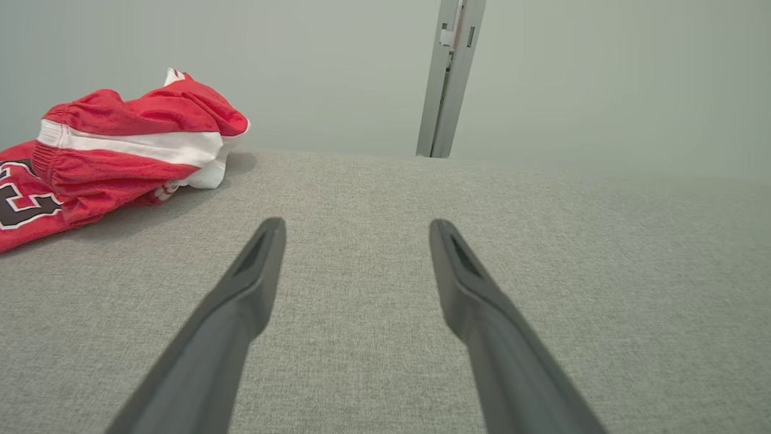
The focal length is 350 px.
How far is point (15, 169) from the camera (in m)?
0.289
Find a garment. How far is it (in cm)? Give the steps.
Pixel: (115, 152)
Endpoints: (47, 112), (82, 224)
Span in pixels = √((82 − 47)² + (224 − 112)²) = 117 px
Actual span ≈ 8.6 cm
Depth = focal length × actual span / span in pixels = 350 × 8.6 / 117 = 25.7 cm
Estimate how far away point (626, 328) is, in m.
0.232
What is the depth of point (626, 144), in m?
0.761
